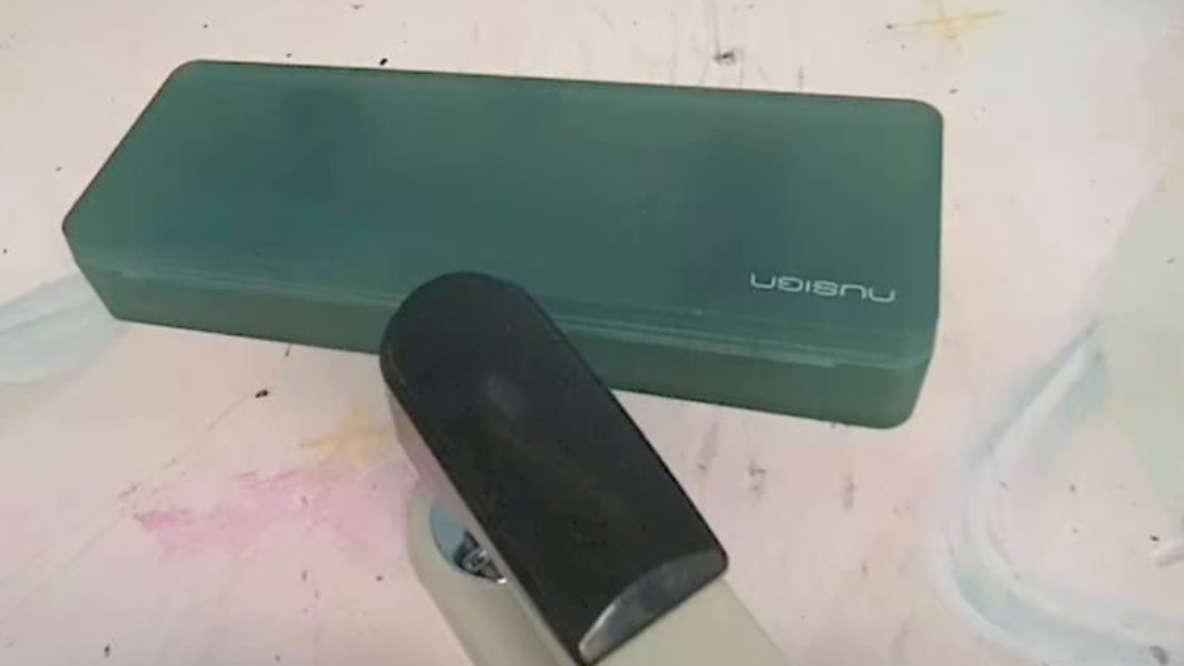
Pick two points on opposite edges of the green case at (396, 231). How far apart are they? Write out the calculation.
Physical size ≈ 20.0 cm
Edge pixels: (70, 211), (936, 265)
Size in the image = √((936 - 70)² + (265 - 211)²) = 868 px
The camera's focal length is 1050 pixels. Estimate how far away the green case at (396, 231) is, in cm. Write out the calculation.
Depth = focal length × physical size / size in the image = 1050 × 20.0 / 868 = 24.2 cm
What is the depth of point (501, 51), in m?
0.33
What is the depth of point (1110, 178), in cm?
25.1
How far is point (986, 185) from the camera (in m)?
0.26
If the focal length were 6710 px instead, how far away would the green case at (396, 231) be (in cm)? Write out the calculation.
Depth = focal length × physical size / size in the image = 6710 × 20.0 / 868 = 154.6 cm
